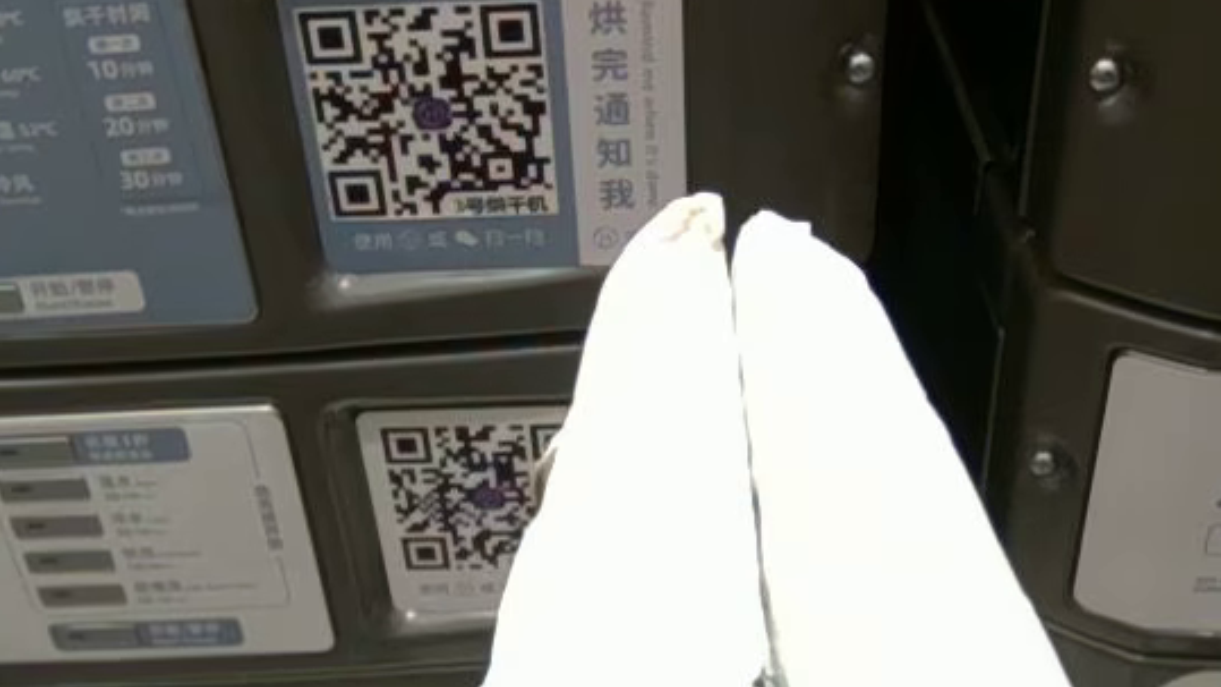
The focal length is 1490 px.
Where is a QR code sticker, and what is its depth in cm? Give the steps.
Position in the image: (424, 66)
Opposite edges: (312, 119), (552, 104)
Span in the image = √((552 − 312)² + (119 − 104)²) = 240 px
Physical span ≈ 6.3 cm
Distance = focal length × physical span ÷ span in the image = 1490 × 6.3 ÷ 240 = 39.1 cm
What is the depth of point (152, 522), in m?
0.465
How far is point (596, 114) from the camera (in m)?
0.386
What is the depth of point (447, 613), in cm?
50.0
